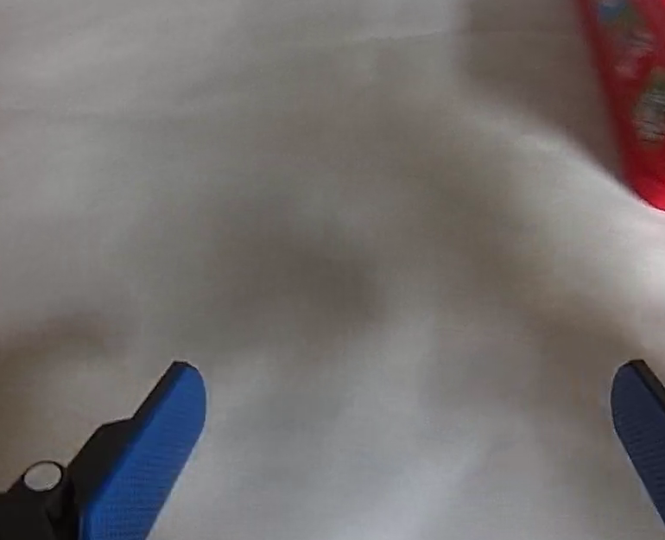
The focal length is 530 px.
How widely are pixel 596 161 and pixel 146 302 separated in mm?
195

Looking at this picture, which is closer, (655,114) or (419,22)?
(655,114)

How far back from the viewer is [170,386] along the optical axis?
4.16 inches

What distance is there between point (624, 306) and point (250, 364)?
13.5cm

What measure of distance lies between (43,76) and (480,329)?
0.711 ft

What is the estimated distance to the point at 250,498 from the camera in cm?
13.3

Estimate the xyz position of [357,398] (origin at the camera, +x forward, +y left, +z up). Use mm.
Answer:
(151, -7, -37)

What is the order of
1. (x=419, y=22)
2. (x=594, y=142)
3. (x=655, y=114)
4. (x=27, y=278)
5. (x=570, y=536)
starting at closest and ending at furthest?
(x=570, y=536)
(x=27, y=278)
(x=655, y=114)
(x=594, y=142)
(x=419, y=22)

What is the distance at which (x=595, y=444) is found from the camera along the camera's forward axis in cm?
14.7

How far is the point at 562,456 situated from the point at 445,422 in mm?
39

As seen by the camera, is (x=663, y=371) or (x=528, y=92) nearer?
(x=663, y=371)

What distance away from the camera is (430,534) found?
0.13m

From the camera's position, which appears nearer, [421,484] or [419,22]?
[421,484]

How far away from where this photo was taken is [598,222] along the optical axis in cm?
19.5

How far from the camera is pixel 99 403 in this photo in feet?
0.47

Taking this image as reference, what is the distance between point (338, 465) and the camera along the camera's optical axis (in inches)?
5.53

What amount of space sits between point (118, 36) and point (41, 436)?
0.19 m

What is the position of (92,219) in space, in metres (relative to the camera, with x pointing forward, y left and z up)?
(0.173, 0.085, 0.016)

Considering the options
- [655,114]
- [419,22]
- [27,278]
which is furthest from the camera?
[419,22]

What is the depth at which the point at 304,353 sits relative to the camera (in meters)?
0.16

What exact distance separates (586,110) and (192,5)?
0.691 ft

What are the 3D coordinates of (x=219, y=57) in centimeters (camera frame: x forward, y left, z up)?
(22.4, 5.3, 9.5)

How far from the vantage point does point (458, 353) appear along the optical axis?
0.16 m
